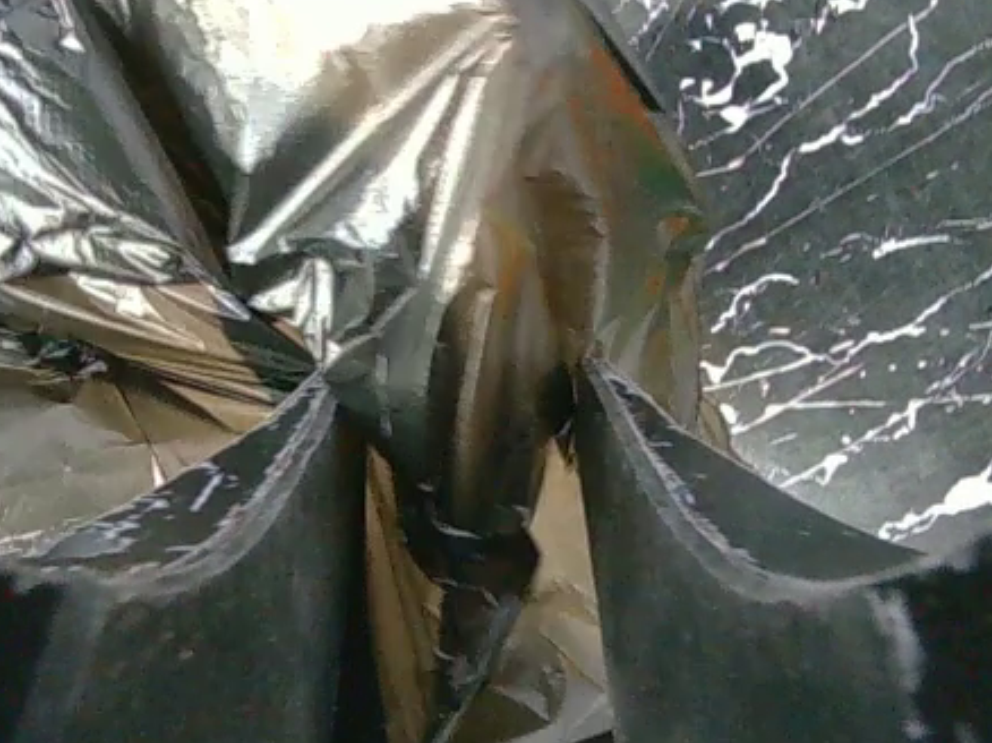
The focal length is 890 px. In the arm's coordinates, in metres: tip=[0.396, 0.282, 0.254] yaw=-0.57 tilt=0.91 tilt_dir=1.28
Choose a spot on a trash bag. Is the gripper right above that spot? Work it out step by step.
Trash bag: at (216, 21)
Spot straight below the gripper: (670, 310)
Error right in the image ≈ -0.030 m
Error up in the image ≈ 0.057 m
Image right, in the arm's axes = (cos(yaw), sin(yaw)) = (cos(-0.57), sin(-0.57)) = (0.842, -0.540)
Image up, in the arm's axes = (-sin(yaw), cos(yaw)) = (0.540, 0.842)
Move = error right × image right + error up × image up = -0.030 × (0.842, -0.540) + 0.057 × (0.540, 0.842) = (0.006, 0.064) m
Target = tip + move = (0.396, 0.282) + (0.006, 0.064) = (0.402, 0.346) m
Distance to move = √(0.006² + 0.064²) = 0.064 m
Lined up (within 0.02 m)? 0.064 ≥ 0.02, so no
